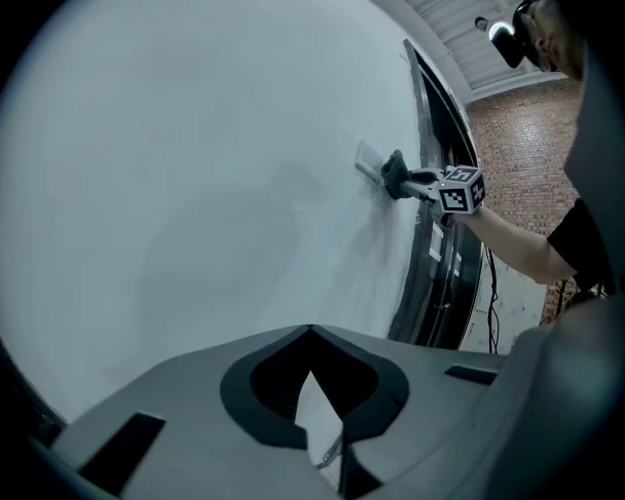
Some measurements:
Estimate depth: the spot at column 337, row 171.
311 mm
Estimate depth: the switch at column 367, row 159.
343 mm
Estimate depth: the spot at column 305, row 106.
261 mm
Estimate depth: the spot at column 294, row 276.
283 mm
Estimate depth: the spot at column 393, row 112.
406 mm
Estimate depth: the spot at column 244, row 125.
214 mm
